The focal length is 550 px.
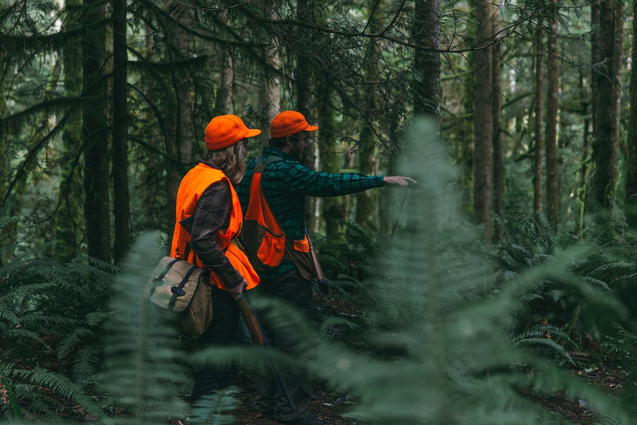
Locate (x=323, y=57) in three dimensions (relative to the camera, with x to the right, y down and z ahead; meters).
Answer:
(0.05, -1.76, 6.29)

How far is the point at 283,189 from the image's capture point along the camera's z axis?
4711 mm

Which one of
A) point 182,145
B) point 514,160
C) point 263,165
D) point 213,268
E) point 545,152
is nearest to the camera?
point 213,268

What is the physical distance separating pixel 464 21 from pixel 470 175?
13.8 meters

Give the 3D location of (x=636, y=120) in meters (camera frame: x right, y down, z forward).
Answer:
(4.53, -1.31, 7.89)

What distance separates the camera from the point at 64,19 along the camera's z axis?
25.8 feet

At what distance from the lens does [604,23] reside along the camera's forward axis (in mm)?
8469

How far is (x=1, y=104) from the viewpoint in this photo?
11.1 metres

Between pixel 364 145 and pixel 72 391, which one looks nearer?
pixel 72 391

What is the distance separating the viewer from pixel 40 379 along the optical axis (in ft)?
13.7

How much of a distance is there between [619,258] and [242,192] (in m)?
4.51

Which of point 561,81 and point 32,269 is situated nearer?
point 32,269

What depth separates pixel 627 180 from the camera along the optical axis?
786 centimetres

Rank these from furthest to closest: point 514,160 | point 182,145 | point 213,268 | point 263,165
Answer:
point 514,160
point 182,145
point 263,165
point 213,268

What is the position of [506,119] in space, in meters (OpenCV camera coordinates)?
(7.18, -3.53, 21.14)

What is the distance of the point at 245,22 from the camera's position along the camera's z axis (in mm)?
6691

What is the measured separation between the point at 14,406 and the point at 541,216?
22.0 feet

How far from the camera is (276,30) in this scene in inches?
232

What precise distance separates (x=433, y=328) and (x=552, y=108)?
15515 millimetres

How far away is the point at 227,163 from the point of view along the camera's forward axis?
435 centimetres

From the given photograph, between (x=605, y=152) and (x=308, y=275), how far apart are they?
7.14m

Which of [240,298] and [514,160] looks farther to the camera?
[514,160]

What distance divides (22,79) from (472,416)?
1349 centimetres
